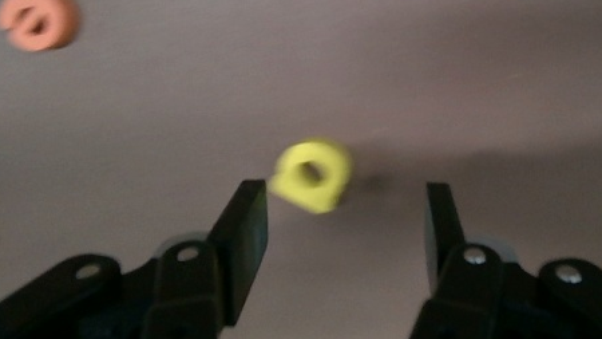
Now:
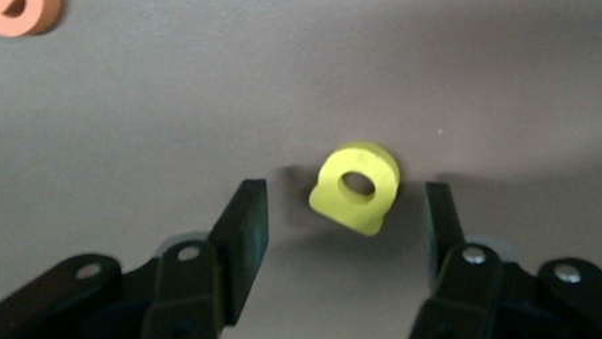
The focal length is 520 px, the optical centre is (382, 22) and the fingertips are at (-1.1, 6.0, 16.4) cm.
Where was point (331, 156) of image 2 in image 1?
[291, 148]
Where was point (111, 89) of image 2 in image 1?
[116, 93]
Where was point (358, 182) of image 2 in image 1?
[315, 170]
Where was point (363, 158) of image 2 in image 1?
[320, 150]
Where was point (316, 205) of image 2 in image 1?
[275, 190]
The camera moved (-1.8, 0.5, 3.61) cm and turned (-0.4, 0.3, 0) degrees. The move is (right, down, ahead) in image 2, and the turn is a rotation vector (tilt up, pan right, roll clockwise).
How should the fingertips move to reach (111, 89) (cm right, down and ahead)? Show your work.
Same point in image 1: (116, 93)
Lens distortion: small
Without the rotation = (116, 93) rotated by (0.4, -0.3, 0) degrees = (113, 89)
Shift in x = 113 − 111 = 2 px, too small to triangulate
Depth ≈ 17.2 cm
Right of the camera = (x − centre x) × depth ÷ focal length = (111 − 382) × 17.2 ÷ 520 = -9.0 cm
Down from the camera = (y − centre y) × depth ÷ focal length = (89 − 22) × 17.2 ÷ 520 = 2.2 cm
From the fingertips = (right, down, depth) − fingertips = (-9.0, 2.2, 17.2) − (-1.1, 6.0, 16.4) = (-7.9, -3.8, 0.8) cm
Between the fingers? no
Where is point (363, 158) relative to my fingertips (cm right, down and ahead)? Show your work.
Same point in image 1: (320, 150)
Lens distortion: small
Without the rotation = (320, 150) rotated by (0.4, -0.3, 0) degrees = (317, 146)
Shift in x = 317 − 363 = -46 px
Pixels from centre = 317 − 382 = -65 px
Depth = (focal length × move right − pixels from centre × move ahead) ÷ shift = (520 × (-1.8) − (-65) × 3.61) ÷ (-46) = (-936 − (-234.65)) ÷ (-46) = -701.35 ÷ (-46) = 15.2 cm
Right of the camera = (x − centre x) × depth ÷ focal length = (363 − 382) × 15.2 ÷ 520 = -0.6 cm
Down from the camera = (y − centre y) × depth ÷ focal length = (158 − 22) × 15.2 ÷ 520 = 4.0 cm
From the fingertips = (right, down, depth) − fingertips = (-0.6, 4.0, 15.2) − (-1.1, 6.0, 16.4) = (0.5, -2.0, -1.2) cm
Between the fingers? no
